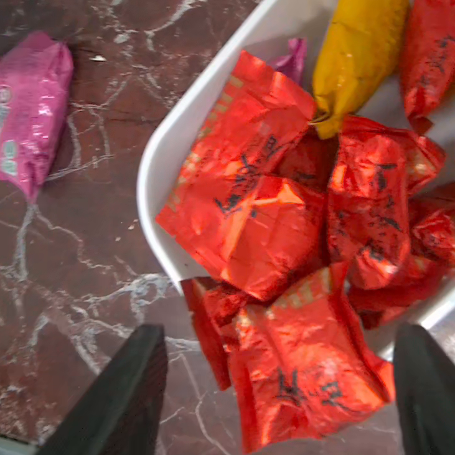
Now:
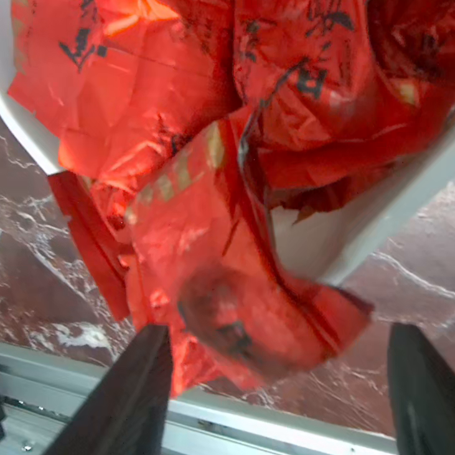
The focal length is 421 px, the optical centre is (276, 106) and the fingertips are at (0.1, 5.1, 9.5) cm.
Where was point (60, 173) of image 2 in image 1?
[188, 280]
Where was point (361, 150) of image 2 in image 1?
[396, 295]
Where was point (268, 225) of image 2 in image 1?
[354, 328]
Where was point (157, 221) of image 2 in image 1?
[290, 319]
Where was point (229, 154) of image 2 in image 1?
[336, 286]
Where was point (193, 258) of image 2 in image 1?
[311, 342]
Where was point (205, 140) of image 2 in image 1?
[320, 276]
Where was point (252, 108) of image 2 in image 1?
[347, 262]
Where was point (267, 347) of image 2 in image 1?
[351, 397]
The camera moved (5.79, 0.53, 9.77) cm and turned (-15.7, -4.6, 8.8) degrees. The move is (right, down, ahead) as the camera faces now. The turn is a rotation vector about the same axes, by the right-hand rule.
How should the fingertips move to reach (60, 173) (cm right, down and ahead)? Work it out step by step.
Match in image 1: (188, 280)
Lens distortion: small
With the camera's turn undone = (188, 280) rotated by (15.7, 4.6, -8.8) degrees = (245, 163)
Disparity in x = 245 - 60 = 185 px
Pixels from centre = 245 - 276 = -31 px
Depth = (focal length * move right - pixels from centre * move ahead) / disparity = (421 * 5.79 - (-31) * 9.77) / 185 = (2437.59 - (-302.87)) / 185 = 2740.46 / 185 = 14.8 cm
Right of the camera ~ -7.6 cm
Down from the camera ~ 2.2 cm
From the fingertips = (right, down, depth) - fingertips = (-7.6, 2.2, 14.8) - (0.1, 5.1, 9.5) = (-7.7, -2.9, 5.3) cm
Between the fingers? no
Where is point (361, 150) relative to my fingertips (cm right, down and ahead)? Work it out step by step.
Match in image 1: (396, 295)
Lens distortion: small
With the camera's turn undone = (396, 295) rotated by (15.7, 4.6, -8.8) degrees = (441, 151)
Disparity in x = 441 - 361 = 80 px
Pixels from centre = 441 - 276 = 165 px
Depth = (focal length * move right - pixels from centre * move ahead) / disparity = (421 * 5.79 - 165 * 9.77) / 80 = (2437.59 - 1612.05) / 80 = 825.54 / 80 = 10.3 cm
Right of the camera = (x - centre x) * depth / focal length = (361 - 276) * 10.3 / 421 = 2.1 cm
Down from the camera = (y - centre y) * depth / focal length = (150 - 106) * 10.3 / 421 = 1.1 cm
From the fingertips = (right, down, depth) - fingertips = (2.1, 1.1, 10.3) - (0.1, 5.1, 9.5) = (2.0, -4.0, 0.8) cm
Between the fingers? no
